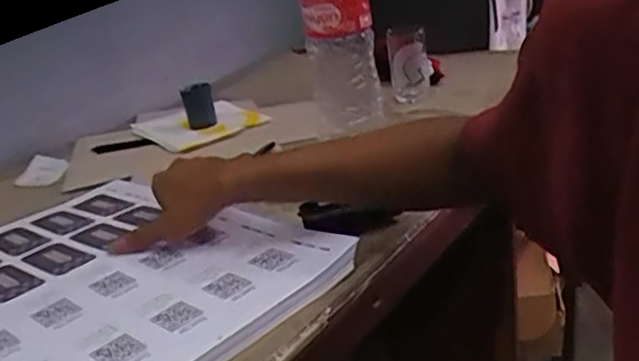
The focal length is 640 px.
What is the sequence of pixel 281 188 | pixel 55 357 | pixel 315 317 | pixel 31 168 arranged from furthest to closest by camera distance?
1. pixel 31 168
2. pixel 281 188
3. pixel 315 317
4. pixel 55 357

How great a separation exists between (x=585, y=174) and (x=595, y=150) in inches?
0.57

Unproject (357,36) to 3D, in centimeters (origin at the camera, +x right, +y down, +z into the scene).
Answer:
(4.5, -17.3, 76.8)

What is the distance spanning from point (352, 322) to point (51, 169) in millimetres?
710

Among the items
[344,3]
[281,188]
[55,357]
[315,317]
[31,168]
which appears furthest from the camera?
[31,168]

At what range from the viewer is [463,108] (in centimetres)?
121.4

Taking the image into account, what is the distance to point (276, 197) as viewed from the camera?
62.4 cm

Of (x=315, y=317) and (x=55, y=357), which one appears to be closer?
(x=55, y=357)

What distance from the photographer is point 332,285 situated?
563 millimetres

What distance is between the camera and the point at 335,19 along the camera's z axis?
2.482 ft

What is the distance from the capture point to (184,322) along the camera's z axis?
515 millimetres

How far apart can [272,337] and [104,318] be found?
14.3cm

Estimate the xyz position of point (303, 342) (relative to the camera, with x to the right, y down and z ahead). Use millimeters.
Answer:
(-12, 129, 508)

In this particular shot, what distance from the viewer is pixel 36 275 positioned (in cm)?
64.0

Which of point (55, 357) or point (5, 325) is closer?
point (55, 357)

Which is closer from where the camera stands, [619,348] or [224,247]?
[619,348]

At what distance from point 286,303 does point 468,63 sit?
2.806 ft

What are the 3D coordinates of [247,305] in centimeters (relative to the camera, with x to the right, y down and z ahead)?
(-5.9, 10.3, 52.6)

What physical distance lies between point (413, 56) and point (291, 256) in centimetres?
60.6

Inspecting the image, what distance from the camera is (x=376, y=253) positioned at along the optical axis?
0.616m

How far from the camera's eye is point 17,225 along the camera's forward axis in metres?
0.802

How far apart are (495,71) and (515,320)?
48.7 centimetres

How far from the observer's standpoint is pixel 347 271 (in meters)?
0.582
